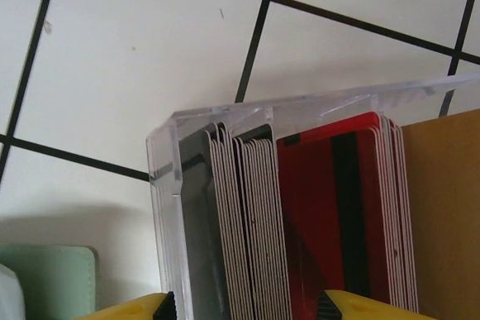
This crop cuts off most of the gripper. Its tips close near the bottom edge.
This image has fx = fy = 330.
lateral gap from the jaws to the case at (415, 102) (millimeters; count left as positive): -85
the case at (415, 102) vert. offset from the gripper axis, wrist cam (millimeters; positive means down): -39
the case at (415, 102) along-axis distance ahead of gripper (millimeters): 97
